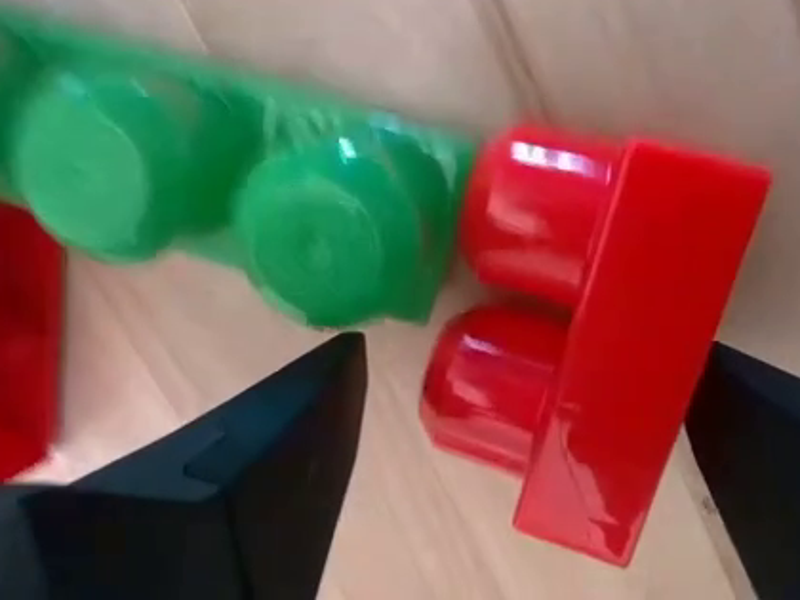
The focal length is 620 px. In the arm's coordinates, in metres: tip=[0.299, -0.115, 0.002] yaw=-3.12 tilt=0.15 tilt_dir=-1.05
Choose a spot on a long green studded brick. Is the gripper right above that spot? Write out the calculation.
Long green studded brick: at (138, 155)
Going straight down, the gripper lands at: (523, 371)
Offset right in the picture ≈ -0.051 m
Offset up in the picture ≈ 0.039 m
Picture right, in the arm's axes = (cos(yaw), sin(yaw)) = (cos(-3.12), sin(-3.12)) = (-1.000, -0.022)
Picture up, in the arm's axes = (-sin(yaw), cos(yaw)) = (0.022, -1.000)
Move = offset right * picture right + offset up * picture up = -0.051 * (-1.000, -0.022) + 0.039 * (0.022, -1.000) = (0.052, -0.038) m
Goal = tip + move = (0.299, -0.115) + (0.052, -0.038) = (0.351, -0.153) m
Distance to move = sqrt(0.052^2 + (-0.038)^2) = 0.064 m
Lined up (within 0.02 m)? 0.064 >= 0.02, so no
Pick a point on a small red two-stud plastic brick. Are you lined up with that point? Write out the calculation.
Small red two-stud plastic brick: at (616, 343)
Going straight down, the gripper lands at: (523, 371)
Offset right in the picture ≈ 0.011 m
Offset up in the picture ≈ 0.015 m
Picture right, in the arm's axes = (cos(yaw), sin(yaw)) = (cos(-3.12), sin(-3.12)) = (-1.000, -0.022)
Picture up, in the arm's axes = (-sin(yaw), cos(yaw)) = (0.022, -1.000)
Move = offset right * picture right + offset up * picture up = 0.011 * (-1.000, -0.022) + 0.015 * (0.022, -1.000) = (-0.011, -0.015) m
Goal = tip + move = (0.299, -0.115) + (-0.011, -0.015) = (0.288, -0.130) m
Distance to move = sqrt((-0.011)^2 + (-0.015)^2) = 0.019 m
Lined up (within 0.02 m)? 0.019 < 0.02, so yes
